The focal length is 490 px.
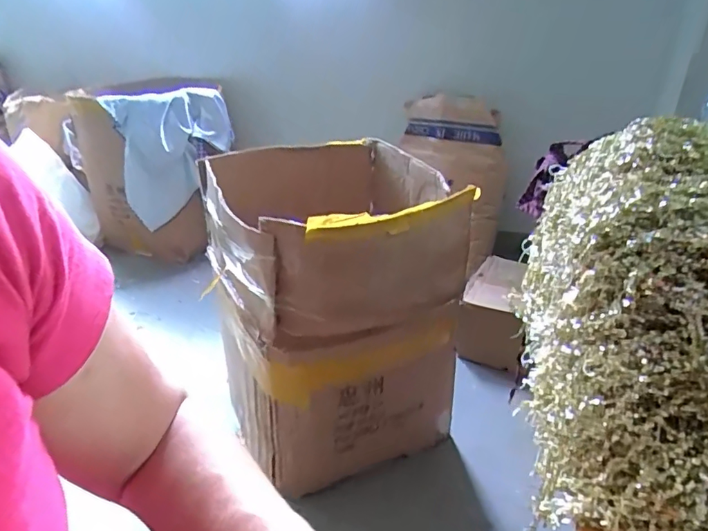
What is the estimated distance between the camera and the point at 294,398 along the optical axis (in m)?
0.867

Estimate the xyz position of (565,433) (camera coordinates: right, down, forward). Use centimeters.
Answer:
(17.8, 14.1, 41.5)

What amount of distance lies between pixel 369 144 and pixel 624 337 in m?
0.819

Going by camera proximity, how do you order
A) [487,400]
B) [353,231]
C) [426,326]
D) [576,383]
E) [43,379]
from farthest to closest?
[487,400] > [426,326] > [353,231] > [576,383] > [43,379]

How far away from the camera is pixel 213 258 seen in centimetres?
111.2

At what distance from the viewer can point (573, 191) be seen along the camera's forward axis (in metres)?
0.524

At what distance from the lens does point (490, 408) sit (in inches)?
53.30

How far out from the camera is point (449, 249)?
0.920 m

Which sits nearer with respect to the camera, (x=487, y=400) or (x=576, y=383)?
(x=576, y=383)

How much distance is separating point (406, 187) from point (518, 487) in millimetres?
798

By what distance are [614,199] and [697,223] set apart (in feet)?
0.203

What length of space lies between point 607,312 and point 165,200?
1.551m

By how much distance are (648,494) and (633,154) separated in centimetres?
28.1

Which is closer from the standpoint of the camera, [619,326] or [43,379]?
[43,379]

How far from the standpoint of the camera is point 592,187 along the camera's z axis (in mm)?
468

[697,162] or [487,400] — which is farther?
[487,400]

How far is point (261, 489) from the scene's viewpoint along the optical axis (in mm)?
299

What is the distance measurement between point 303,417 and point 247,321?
0.692ft

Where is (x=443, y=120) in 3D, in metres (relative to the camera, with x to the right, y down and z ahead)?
(0.294, -0.476, 1.620)

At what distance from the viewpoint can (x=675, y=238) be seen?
1.207 feet

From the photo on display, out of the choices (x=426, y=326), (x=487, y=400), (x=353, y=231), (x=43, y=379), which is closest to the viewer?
(x=43, y=379)

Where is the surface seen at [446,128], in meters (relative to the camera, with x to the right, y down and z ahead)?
(0.309, -0.460, 1.651)

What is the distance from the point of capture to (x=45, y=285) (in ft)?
0.702
